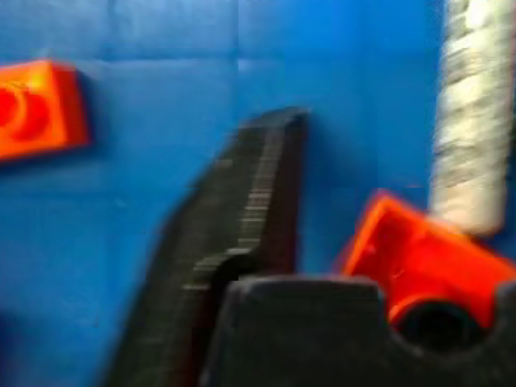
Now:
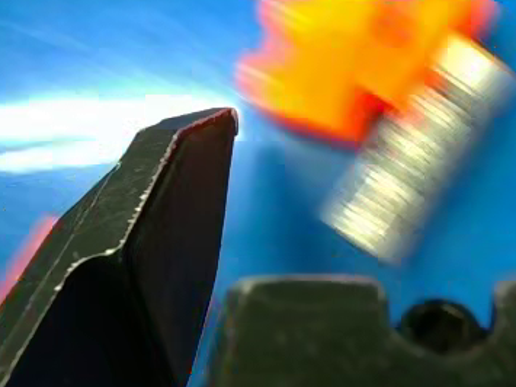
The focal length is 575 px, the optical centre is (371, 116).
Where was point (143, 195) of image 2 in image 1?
on the gripper
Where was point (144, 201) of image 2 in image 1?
on the gripper
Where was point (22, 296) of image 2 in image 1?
on the gripper
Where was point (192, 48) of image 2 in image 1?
out of view
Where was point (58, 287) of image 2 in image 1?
on the gripper
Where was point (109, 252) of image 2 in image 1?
on the gripper
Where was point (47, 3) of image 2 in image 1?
out of view
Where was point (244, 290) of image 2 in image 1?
on the gripper
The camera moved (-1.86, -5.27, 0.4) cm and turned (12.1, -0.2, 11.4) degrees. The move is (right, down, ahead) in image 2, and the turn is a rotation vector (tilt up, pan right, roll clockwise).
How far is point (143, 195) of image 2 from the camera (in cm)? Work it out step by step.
In image 1: it moves with the camera, so can't triangulate
Estimated depth ≈ 6.7 cm
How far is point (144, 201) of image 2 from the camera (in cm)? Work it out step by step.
In image 1: it moves with the camera, so can't triangulate
Estimated depth ≈ 6.6 cm
